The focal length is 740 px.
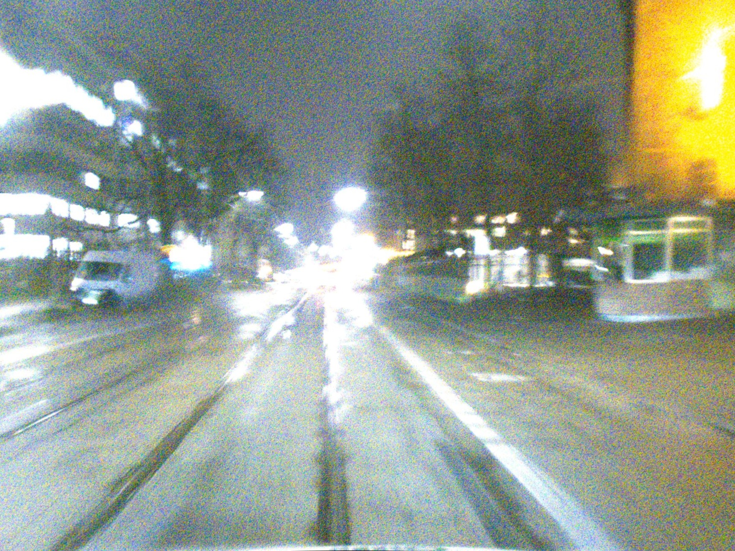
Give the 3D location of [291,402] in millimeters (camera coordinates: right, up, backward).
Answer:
(-914, -1446, -8841)

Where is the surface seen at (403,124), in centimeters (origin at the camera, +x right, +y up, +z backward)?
(266, 1068, -5511)

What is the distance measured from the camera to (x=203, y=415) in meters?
8.10

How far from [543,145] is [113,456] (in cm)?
5355

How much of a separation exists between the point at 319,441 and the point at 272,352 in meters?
7.71

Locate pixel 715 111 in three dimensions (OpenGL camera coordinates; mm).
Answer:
(10631, 4780, -22897)

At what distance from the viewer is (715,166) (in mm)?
23014

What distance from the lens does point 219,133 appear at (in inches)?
1829

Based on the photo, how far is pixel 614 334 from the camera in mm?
17968

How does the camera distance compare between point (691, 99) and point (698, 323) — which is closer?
point (698, 323)

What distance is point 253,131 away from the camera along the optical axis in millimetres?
43983

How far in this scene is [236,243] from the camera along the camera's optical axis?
75.0 m

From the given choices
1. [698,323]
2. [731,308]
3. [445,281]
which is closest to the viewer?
[698,323]

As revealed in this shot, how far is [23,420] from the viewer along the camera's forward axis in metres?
7.89

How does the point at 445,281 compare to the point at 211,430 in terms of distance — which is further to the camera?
the point at 445,281

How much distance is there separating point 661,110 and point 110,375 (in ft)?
66.2

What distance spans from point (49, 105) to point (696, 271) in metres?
51.6

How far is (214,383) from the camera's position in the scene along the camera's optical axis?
10.3m

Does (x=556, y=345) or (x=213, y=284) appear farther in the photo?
(x=213, y=284)

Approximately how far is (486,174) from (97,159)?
35547mm

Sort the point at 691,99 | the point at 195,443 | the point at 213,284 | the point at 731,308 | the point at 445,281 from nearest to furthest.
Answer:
the point at 195,443, the point at 731,308, the point at 691,99, the point at 445,281, the point at 213,284

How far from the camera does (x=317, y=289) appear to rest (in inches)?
2746

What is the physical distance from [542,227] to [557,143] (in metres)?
6.21
